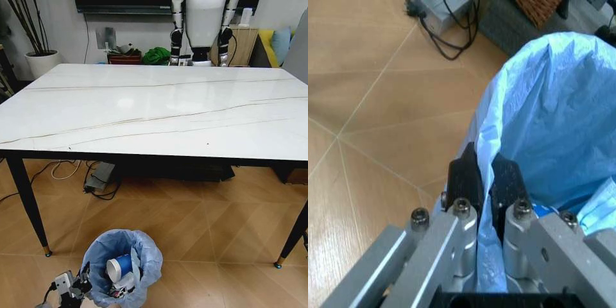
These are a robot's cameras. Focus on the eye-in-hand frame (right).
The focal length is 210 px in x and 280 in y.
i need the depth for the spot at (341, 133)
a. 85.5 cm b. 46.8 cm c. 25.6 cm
b
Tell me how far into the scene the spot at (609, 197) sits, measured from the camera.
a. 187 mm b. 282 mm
a
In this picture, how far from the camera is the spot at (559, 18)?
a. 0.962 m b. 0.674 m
a
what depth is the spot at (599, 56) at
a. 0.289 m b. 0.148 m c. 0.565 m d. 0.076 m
b
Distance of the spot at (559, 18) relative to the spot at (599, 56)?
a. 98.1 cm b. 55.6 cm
a
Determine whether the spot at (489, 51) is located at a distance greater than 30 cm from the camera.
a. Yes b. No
a
